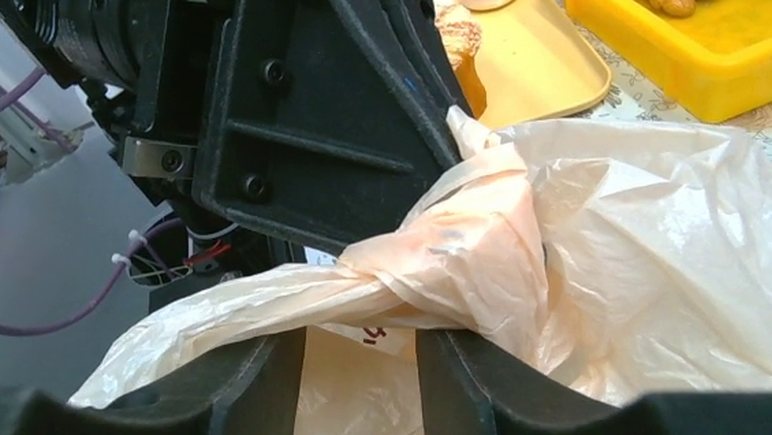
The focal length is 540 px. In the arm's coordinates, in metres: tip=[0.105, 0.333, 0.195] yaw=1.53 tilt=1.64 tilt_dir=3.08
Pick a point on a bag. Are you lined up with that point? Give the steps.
Bag: at (666, 205)
Where the gripper would land if lowered vertically: (359, 302)
Error right in the image ≈ 0.082 m
Error up in the image ≈ 0.007 m
Image right, in the arm's axes = (cos(yaw), sin(yaw)) = (cos(1.53), sin(1.53)) = (0.041, 0.999)
Image up, in the arm's axes = (-sin(yaw), cos(yaw)) = (-0.999, 0.041)
Move = error right × image right + error up × image up = 0.082 × (0.041, 0.999) + 0.007 × (-0.999, 0.041) = (-0.004, 0.082) m
Target = tip + move = (0.105, 0.333) + (-0.004, 0.082) = (0.101, 0.415) m
Length of the move = √((-0.004)² + 0.082²) = 0.082 m
Lined up (within 0.02 m)? 0.082 ≥ 0.02, so no
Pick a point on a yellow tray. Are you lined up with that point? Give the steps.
Yellow tray: at (541, 70)
Where the gripper would land if lowered vertically: (359, 302)
Error right in the image ≈ 0.112 m
Error up in the image ≈ 0.345 m
Image right, in the arm's axes = (cos(yaw), sin(yaw)) = (cos(1.53), sin(1.53)) = (0.041, 0.999)
Image up, in the arm's axes = (-sin(yaw), cos(yaw)) = (-0.999, 0.041)
Move = error right × image right + error up × image up = 0.112 × (0.041, 0.999) + 0.345 × (-0.999, 0.041) = (-0.340, 0.126) m
Target = tip + move = (0.105, 0.333) + (-0.340, 0.126) = (-0.235, 0.459) m
Length of the move = √((-0.340)² + 0.126²) = 0.363 m
Lined up (within 0.02 m)? 0.363 ≥ 0.02, so no
